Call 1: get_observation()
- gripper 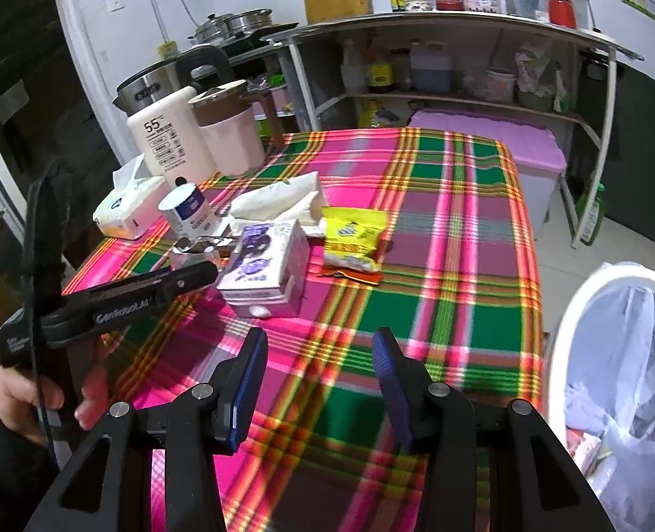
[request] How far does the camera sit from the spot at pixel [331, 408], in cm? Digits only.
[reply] 15.5
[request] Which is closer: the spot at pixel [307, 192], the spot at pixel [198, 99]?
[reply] spot at pixel [307, 192]
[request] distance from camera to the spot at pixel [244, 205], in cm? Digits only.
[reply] 25.1
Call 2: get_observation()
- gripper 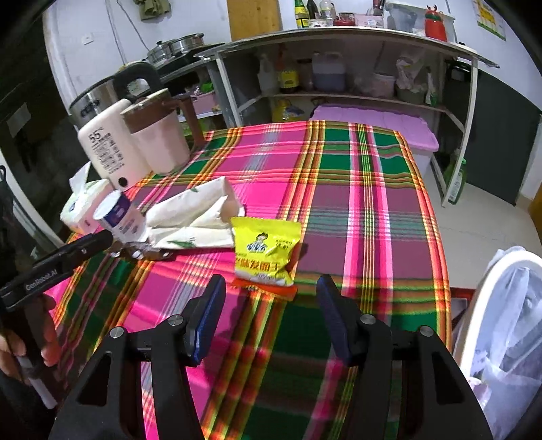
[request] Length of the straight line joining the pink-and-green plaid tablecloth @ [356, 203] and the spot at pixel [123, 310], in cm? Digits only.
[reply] 25.3
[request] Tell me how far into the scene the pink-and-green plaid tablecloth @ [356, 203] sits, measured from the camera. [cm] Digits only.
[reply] 18.8
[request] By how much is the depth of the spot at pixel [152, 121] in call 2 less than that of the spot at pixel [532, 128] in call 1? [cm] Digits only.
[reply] 49.5
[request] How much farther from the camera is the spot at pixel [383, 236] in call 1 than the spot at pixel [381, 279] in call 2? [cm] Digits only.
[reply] 11.3
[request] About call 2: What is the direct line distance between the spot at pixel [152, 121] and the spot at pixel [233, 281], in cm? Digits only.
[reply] 25.7
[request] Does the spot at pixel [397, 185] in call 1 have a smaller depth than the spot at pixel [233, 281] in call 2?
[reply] No
